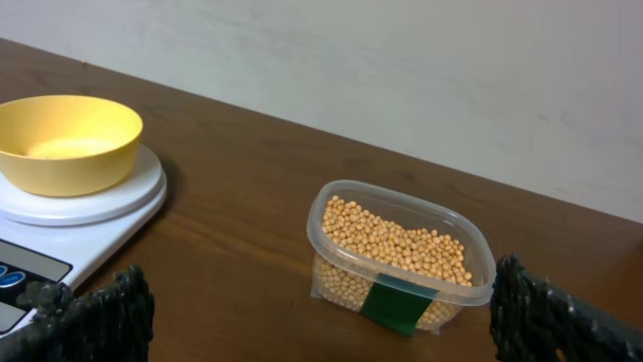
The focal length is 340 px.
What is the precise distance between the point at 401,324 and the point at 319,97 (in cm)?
40.1

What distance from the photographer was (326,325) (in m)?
0.280

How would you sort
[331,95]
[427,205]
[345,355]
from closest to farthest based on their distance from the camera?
[345,355] → [427,205] → [331,95]

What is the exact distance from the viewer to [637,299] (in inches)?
15.75

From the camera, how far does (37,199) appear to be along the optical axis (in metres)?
0.265

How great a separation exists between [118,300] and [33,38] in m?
0.765

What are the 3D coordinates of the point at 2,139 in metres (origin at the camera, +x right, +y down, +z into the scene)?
(-0.270, -0.035, 0.281)

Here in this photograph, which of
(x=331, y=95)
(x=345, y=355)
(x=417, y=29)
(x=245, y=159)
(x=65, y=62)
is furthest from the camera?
(x=65, y=62)

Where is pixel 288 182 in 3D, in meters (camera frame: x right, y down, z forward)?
(-0.043, 0.001, 0.447)

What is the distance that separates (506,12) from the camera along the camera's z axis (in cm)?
48.3

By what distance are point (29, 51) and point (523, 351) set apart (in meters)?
0.859

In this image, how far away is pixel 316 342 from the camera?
265 millimetres

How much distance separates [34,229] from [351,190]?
268 mm

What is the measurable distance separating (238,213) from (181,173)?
0.098 meters

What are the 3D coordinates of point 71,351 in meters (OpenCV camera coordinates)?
(-0.051, 0.035, 0.068)

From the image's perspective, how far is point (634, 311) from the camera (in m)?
0.380

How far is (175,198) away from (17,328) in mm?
179

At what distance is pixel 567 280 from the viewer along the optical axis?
40.4 cm

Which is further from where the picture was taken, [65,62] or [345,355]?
[65,62]

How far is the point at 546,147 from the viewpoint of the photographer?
57.2 centimetres

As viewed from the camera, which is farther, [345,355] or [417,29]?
[417,29]

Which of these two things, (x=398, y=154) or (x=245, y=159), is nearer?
(x=245, y=159)

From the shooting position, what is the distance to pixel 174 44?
0.574 m
